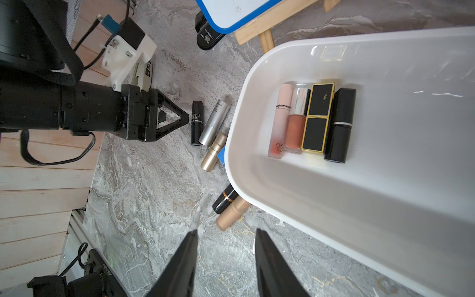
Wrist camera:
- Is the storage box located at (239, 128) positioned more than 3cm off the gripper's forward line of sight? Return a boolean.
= false
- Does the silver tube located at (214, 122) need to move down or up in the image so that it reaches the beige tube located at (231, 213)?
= down
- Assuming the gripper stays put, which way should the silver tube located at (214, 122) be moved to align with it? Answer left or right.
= right
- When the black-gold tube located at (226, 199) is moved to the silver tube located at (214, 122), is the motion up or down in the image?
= up
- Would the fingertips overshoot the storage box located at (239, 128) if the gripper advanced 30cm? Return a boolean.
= true
